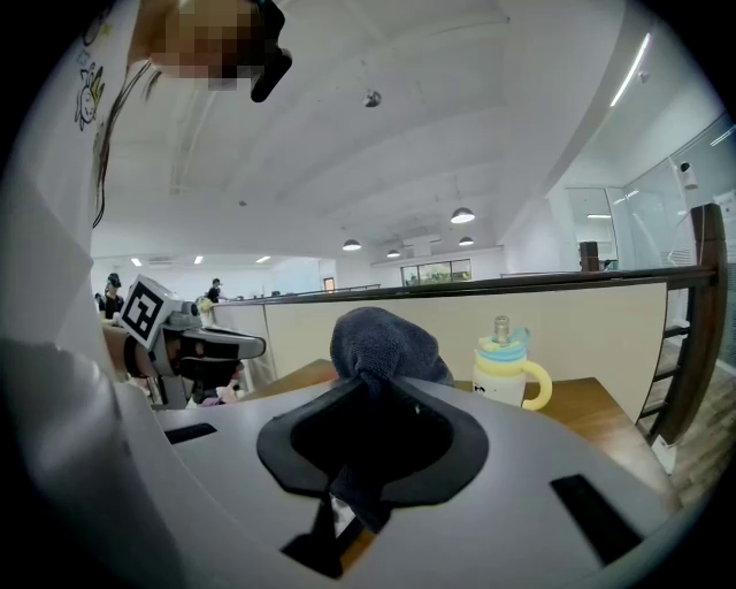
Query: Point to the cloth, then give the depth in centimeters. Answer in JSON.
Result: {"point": [385, 343], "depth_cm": 10}
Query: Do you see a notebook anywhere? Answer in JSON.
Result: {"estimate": false}
